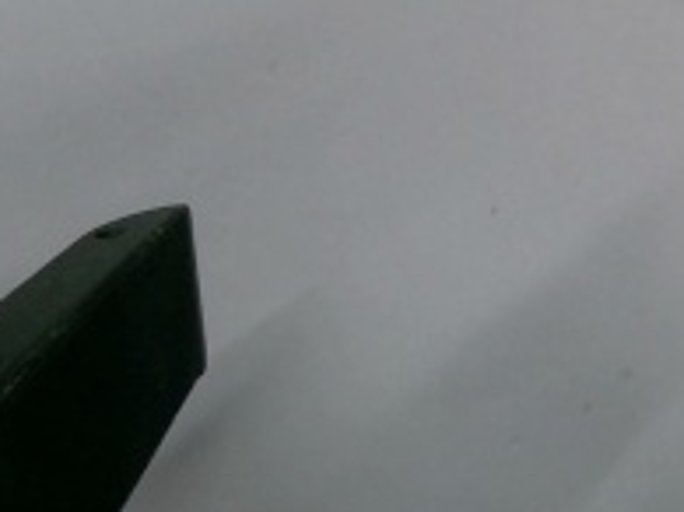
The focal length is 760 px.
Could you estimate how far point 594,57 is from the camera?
0.15 m

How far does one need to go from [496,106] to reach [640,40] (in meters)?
0.04

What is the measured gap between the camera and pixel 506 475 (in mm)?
112

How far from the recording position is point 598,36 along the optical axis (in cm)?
15.2

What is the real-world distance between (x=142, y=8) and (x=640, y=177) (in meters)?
0.10

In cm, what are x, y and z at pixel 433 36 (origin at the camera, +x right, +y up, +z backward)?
(1.9, 4.5, -15.0)

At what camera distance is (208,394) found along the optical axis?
117 millimetres

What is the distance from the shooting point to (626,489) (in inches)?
4.36

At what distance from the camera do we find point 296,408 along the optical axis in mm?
116

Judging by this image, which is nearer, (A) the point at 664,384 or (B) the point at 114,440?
(B) the point at 114,440

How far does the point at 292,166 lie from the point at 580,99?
0.191 feet

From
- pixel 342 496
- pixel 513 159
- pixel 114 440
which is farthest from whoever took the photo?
pixel 513 159

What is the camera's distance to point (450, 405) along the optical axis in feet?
0.38

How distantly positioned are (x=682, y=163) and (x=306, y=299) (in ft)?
0.25

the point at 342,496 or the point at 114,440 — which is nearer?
the point at 114,440

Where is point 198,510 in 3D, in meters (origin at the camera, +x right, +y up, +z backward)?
(-0.019, -0.034, -0.110)

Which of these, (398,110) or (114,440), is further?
(398,110)

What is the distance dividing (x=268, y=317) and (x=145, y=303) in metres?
0.04

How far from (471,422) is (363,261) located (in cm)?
3.1

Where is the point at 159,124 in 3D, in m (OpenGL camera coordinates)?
(-0.032, 0.024, -0.139)

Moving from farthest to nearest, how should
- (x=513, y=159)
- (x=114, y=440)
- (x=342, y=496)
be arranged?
(x=513, y=159), (x=342, y=496), (x=114, y=440)

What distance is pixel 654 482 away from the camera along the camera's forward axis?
111 mm

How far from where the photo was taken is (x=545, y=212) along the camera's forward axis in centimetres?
13.2
